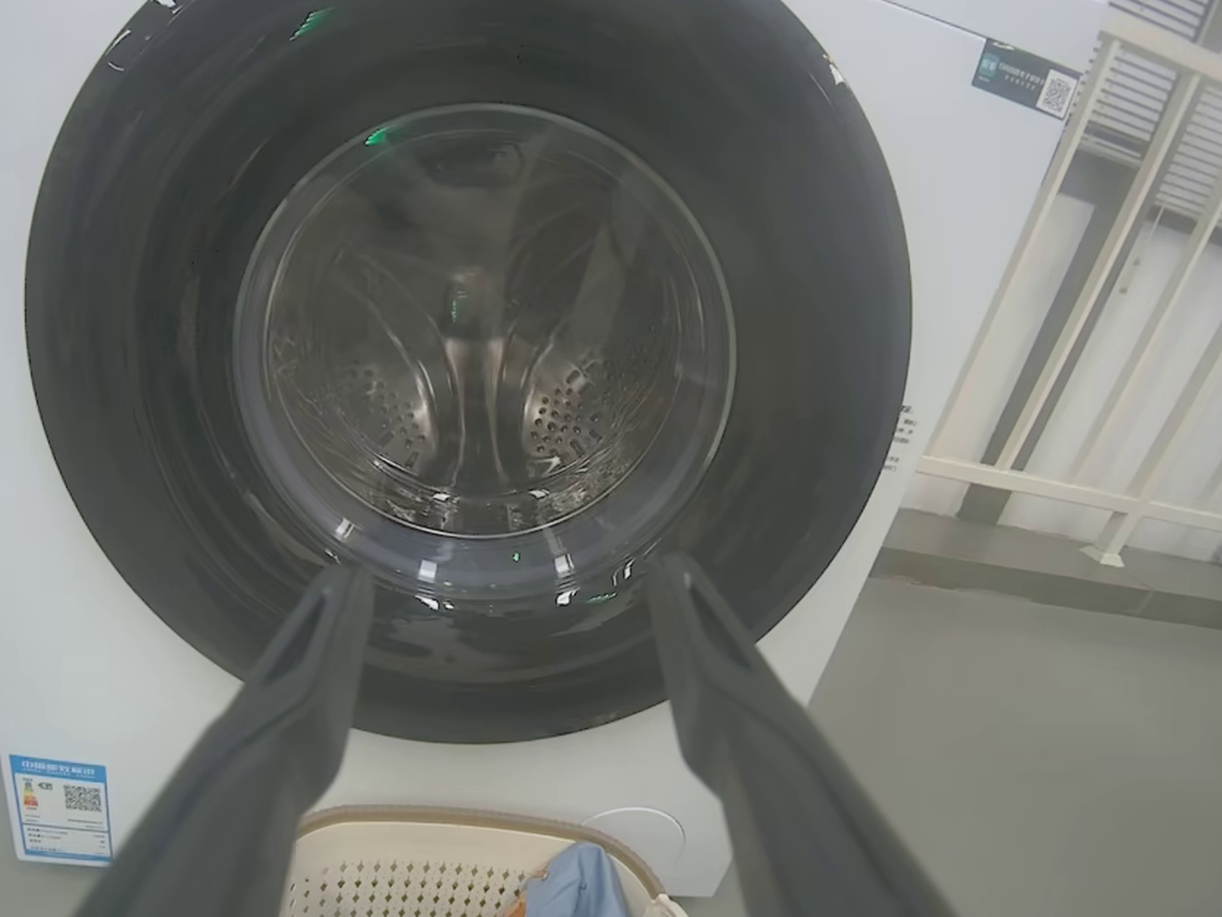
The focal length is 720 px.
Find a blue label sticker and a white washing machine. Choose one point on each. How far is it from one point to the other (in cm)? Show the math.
Blue label sticker: pixel (57, 788), depth: about 52.5 cm
White washing machine: pixel (454, 224), depth: about 41.6 cm
Difference across the image: about 48.1 cm
Depth difference = 52.5 - 41.6 = 10.9 cm
Total distance = sqrt(difference across the image^2 + depth difference^2) = sqrt(48.1^2 + 10.9^2) = 49.3 cm
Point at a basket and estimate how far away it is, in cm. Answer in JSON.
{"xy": [403, 872], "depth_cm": 55.3}
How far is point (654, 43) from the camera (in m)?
0.342
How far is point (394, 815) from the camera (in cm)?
54.3
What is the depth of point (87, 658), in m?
0.478
